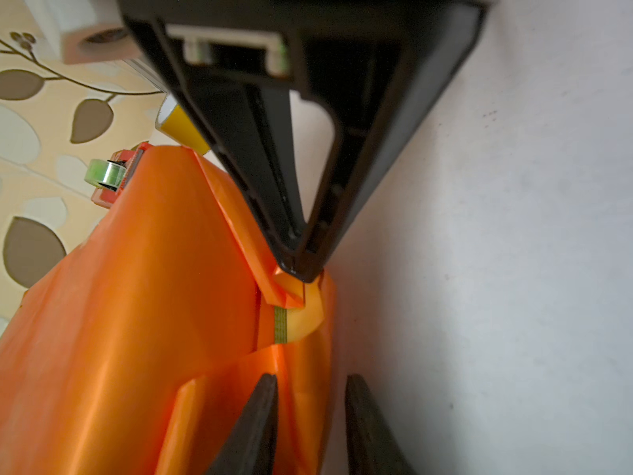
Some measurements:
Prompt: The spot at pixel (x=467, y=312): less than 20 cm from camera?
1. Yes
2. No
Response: 1.

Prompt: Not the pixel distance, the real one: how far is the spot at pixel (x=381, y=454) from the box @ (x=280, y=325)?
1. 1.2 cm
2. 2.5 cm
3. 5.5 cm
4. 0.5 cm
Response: 3.

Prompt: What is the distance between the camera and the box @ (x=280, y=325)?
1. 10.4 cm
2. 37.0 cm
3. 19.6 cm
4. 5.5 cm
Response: 1.

